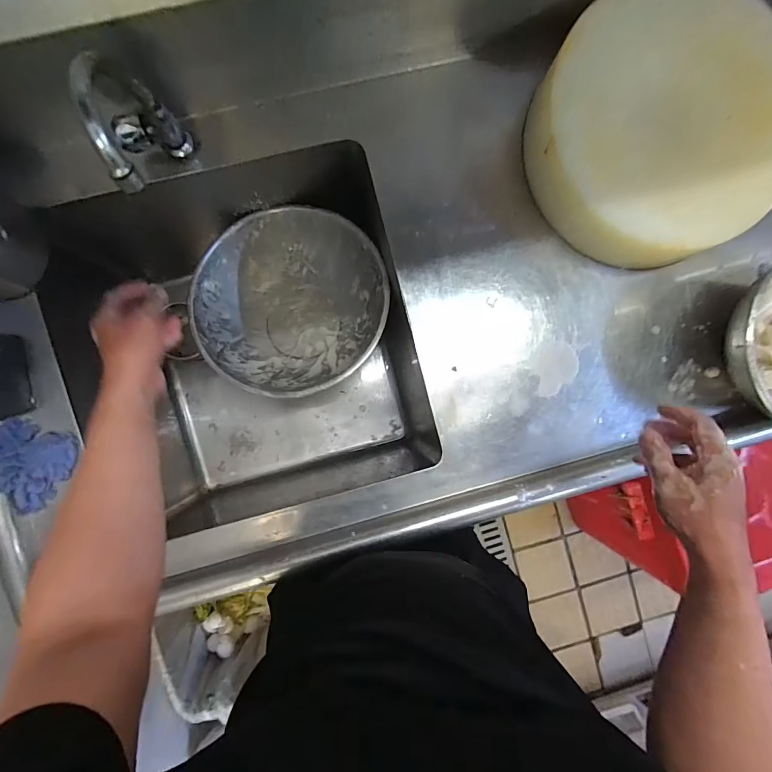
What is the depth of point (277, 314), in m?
0.68
